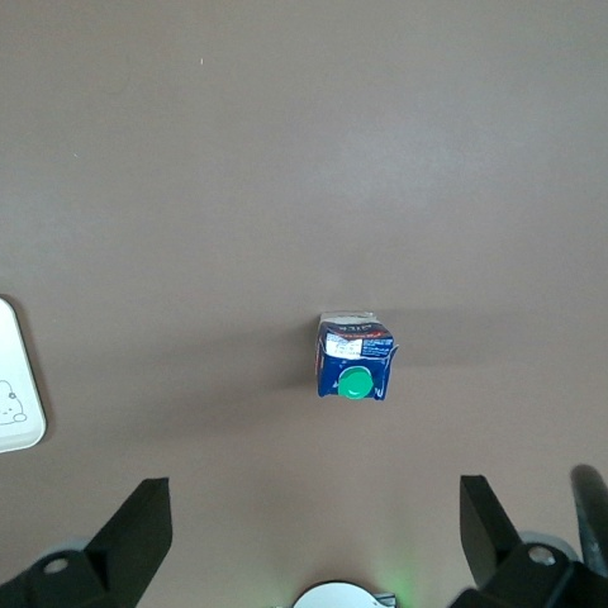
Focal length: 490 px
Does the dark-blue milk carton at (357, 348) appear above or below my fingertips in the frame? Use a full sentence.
The dark-blue milk carton at (357, 348) appears above the fingertips in the frame.
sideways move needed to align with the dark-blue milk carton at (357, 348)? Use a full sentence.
Lining my fingers up with the dark-blue milk carton at (357, 348) takes a sideways move of 0.9 inches to the right.
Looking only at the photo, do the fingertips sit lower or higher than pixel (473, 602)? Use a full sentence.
In the photo, the fingertips appear higher than pixel (473, 602).
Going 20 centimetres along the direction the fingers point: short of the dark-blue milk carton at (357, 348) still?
Yes
